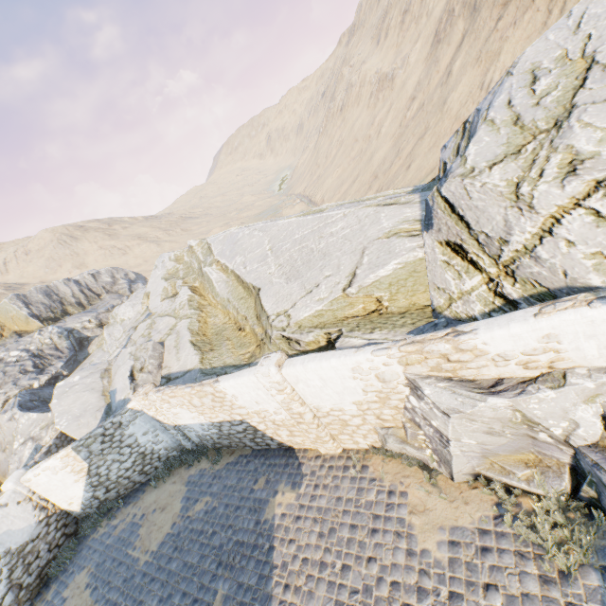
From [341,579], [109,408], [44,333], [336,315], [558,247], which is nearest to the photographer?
[558,247]

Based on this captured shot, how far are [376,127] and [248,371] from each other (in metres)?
53.1

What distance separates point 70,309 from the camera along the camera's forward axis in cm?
2948

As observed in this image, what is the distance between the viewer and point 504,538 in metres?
4.98

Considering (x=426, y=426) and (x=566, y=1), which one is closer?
(x=426, y=426)

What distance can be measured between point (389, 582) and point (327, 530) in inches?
64.9

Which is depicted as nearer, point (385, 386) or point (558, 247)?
point (558, 247)

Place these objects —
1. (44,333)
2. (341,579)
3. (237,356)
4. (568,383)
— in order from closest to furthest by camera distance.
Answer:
(568,383), (341,579), (237,356), (44,333)

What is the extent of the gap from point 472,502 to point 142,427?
10.9 metres

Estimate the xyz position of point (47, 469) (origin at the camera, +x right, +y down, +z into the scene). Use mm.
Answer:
(-9402, 6123, 11164)

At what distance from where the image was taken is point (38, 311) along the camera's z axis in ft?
88.8

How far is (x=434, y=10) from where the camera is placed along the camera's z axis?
49.5m

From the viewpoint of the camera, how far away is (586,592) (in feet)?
13.5

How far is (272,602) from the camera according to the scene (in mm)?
6121

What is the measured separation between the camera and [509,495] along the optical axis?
5309 millimetres

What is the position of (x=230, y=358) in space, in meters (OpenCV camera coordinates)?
(-2.79, 2.13, 11.66)

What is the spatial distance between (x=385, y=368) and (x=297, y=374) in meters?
2.03

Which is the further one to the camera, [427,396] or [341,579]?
[341,579]

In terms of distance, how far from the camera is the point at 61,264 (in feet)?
213

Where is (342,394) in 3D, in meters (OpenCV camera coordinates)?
(0.87, 2.03, 6.75)

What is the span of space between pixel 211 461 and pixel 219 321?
5860 millimetres

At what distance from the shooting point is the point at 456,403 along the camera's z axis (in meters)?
5.07

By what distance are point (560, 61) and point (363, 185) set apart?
37815 millimetres
